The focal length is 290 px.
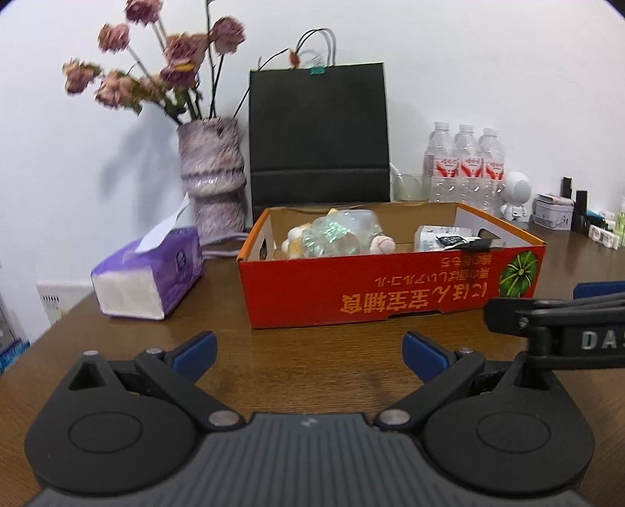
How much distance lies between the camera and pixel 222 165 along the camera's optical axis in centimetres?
50.0

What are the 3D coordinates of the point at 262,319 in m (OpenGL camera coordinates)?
(-0.044, -0.053, -0.265)

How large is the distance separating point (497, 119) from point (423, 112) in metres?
0.200

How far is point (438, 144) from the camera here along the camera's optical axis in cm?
53.3

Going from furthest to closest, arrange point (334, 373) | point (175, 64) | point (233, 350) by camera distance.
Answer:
point (175, 64) > point (233, 350) > point (334, 373)

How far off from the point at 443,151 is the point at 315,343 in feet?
1.620

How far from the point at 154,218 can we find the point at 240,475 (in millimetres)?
746

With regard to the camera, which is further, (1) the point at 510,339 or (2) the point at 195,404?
(1) the point at 510,339

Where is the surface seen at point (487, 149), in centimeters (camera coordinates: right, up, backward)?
(39.5, 25.0, -52.7)

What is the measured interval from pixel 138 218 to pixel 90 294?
0.368m

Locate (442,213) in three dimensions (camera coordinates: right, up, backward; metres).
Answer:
(0.224, 0.082, -0.455)

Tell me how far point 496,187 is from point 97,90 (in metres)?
0.810

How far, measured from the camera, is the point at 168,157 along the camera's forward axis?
0.605 meters

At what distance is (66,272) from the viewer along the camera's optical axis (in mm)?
741

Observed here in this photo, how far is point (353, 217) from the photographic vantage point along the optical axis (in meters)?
0.247

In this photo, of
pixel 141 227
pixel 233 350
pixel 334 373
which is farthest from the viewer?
pixel 141 227

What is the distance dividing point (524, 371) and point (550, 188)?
0.805 meters

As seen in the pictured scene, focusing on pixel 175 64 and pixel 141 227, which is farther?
pixel 141 227

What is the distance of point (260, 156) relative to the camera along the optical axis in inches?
19.38

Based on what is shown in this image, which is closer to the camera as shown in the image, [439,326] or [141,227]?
[439,326]

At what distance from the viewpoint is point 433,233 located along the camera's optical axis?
382 mm

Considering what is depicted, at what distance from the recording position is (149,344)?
24.7 cm

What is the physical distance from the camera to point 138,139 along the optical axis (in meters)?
0.588
